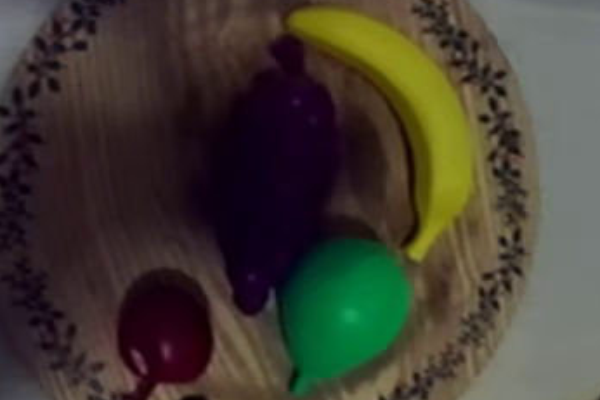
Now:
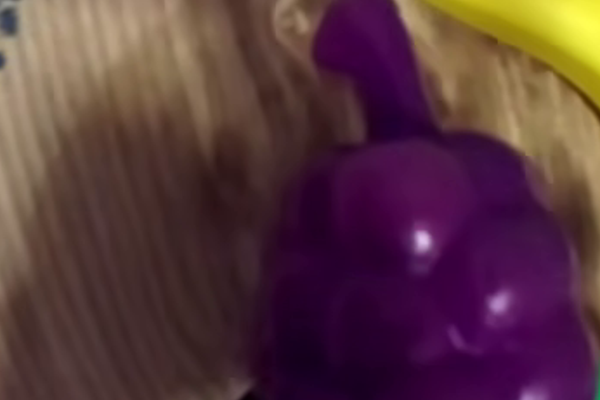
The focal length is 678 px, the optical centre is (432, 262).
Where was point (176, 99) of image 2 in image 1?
[168, 73]
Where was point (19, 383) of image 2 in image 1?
[67, 216]
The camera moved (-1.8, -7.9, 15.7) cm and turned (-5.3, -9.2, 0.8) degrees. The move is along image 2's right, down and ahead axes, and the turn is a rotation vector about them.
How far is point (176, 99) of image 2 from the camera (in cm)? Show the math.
Match in image 1: (168, 73)
Lens distortion: too large to triangulate
Depth ≈ 15.1 cm
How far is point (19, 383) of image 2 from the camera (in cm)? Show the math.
Match in image 1: (67, 216)
Lens distortion: too large to triangulate
Depth ≈ 15.0 cm
